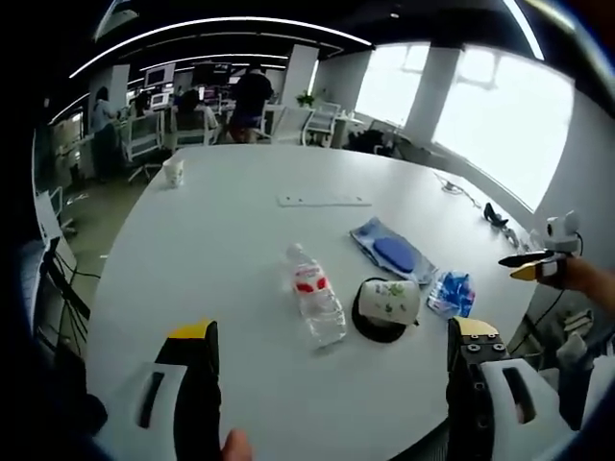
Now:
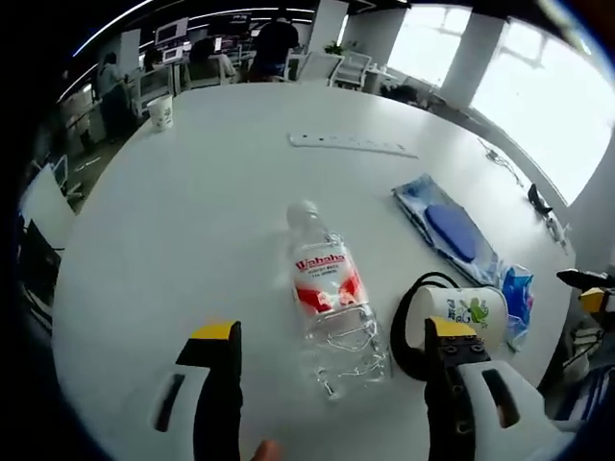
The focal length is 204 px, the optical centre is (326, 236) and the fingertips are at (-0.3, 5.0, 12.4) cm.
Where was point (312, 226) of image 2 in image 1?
[301, 256]
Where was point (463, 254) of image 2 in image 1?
[403, 268]
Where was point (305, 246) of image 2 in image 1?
[297, 265]
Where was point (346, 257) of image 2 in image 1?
[319, 269]
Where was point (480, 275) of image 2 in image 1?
[417, 279]
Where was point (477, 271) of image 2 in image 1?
[414, 277]
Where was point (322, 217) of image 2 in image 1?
[304, 253]
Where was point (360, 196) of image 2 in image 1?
[328, 238]
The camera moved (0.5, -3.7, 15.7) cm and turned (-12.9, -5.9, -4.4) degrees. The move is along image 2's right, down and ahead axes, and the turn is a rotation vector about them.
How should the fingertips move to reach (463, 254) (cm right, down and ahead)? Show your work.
Same point in image 1: (403, 268)
Lens distortion: too large to triangulate
Depth by eye ≈ 24.9 cm
Right of the camera ≈ 20.1 cm
Down from the camera ≈ 2.7 cm
Offset = (right, down, depth) - fingertips = (20.1, 2.7, 24.9) - (-0.3, 5.0, 12.4) = (20.4, -2.3, 12.5) cm
Between the fingers? no
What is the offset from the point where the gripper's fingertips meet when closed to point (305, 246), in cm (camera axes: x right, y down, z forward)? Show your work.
Same point in image 1: (297, 265)
Lens distortion: small
Corrected for the turn = (297, 265) rotated by (12.9, 5.9, 4.4) degrees = (318, 217)
Parallax in y = 217 - 246 = -29 px
Pixels from centre = 217 - 236 = -19 px
Depth = (focal length × move down - pixels from centre × move ahead) / parallax = (204 × (-3.7) - (-19) × 15.7) / (-29) = (-754.8 - (-298.3)) / (-29) = -456.5 / (-29) = 15.7 cm
Right of the camera = (x - centre x) × depth / focal length = (305 - 326) × 15.7 / 204 = -1.6 cm
Down from the camera = (y - centre y) × depth / focal length = (246 - 236) × 15.7 / 204 = 0.8 cm
Offset = (right, down, depth) - fingertips = (-1.6, 0.8, 15.7) - (-0.3, 5.0, 12.4) = (-1.3, -4.2, 3.3) cm
Between the fingers? no
